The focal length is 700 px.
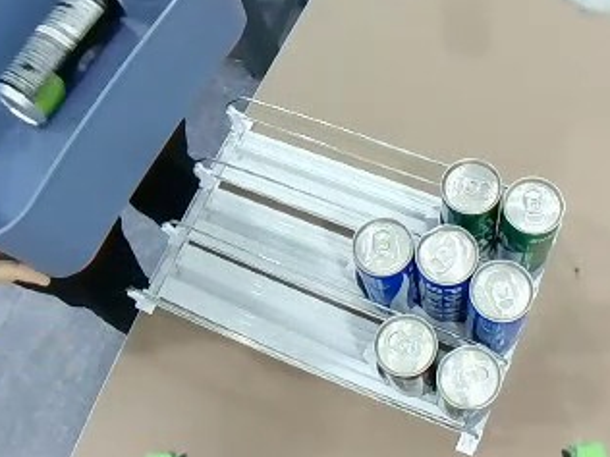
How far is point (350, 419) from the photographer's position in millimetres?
654

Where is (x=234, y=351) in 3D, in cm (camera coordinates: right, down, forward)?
(-7.3, 12.5, 70.0)

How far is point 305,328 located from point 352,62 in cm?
32.0

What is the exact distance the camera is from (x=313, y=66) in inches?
31.82

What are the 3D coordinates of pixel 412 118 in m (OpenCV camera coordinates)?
(0.117, -0.122, 0.758)

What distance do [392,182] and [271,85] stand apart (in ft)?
0.65

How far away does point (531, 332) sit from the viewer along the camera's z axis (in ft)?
2.13

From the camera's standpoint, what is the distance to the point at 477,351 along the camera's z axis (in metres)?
0.53

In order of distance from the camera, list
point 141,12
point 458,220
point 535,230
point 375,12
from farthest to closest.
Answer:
point 375,12
point 141,12
point 458,220
point 535,230

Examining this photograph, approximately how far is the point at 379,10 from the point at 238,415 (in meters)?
0.50

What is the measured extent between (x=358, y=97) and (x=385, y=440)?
1.247 ft

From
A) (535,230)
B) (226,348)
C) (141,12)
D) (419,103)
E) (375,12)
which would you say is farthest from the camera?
(375,12)

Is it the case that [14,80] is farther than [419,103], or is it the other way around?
[419,103]

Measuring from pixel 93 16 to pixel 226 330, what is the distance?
0.34m

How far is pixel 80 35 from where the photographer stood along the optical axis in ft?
1.89

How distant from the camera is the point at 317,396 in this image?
0.67m

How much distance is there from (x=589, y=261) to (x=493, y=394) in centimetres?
22.6

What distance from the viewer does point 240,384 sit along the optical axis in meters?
0.69

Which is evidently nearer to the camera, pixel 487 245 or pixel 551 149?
pixel 487 245

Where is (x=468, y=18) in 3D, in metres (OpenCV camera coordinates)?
(0.192, -0.255, 0.795)

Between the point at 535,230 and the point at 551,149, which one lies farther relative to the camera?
the point at 551,149

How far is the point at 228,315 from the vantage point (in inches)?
27.87

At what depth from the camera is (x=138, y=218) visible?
1815 mm
